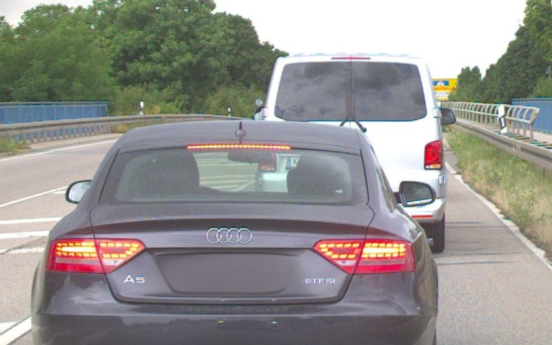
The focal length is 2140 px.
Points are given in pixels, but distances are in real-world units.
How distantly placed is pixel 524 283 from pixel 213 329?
9.13m

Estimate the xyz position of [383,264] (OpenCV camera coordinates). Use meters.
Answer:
(0.45, 0.38, 8.90)

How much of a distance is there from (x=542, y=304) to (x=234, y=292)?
733cm

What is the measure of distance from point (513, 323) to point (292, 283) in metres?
5.96

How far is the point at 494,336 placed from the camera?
13791 millimetres

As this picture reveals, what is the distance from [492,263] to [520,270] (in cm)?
76

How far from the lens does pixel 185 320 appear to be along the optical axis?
886 cm

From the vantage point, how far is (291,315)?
880 cm

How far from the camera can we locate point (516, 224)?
85.1 ft

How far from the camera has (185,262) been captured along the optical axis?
886 cm

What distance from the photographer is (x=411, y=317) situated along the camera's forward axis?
8854mm

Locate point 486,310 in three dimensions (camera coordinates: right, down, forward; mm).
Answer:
(1513, 990, 15357)

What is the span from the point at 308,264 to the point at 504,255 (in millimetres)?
12021

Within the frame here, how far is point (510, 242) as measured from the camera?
74.0 ft

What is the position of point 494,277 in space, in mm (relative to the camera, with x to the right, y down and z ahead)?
(1859, 892, 18197)

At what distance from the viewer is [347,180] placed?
9.43m

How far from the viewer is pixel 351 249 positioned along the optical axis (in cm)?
886
